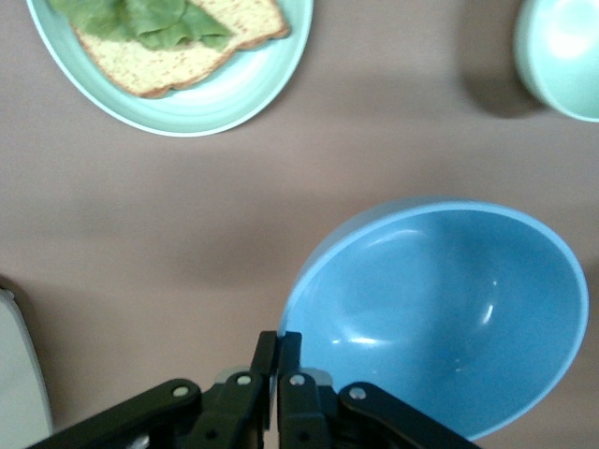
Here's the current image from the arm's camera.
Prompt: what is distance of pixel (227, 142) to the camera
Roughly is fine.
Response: Approximately 13 inches.

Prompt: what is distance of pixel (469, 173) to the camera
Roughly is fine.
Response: Approximately 13 inches.

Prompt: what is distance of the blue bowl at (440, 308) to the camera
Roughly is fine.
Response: Approximately 8 inches.

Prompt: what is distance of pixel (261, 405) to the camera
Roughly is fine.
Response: Approximately 5 inches.

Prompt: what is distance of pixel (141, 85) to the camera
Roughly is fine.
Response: Approximately 11 inches.

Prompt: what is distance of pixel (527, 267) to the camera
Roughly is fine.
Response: Approximately 6 inches.

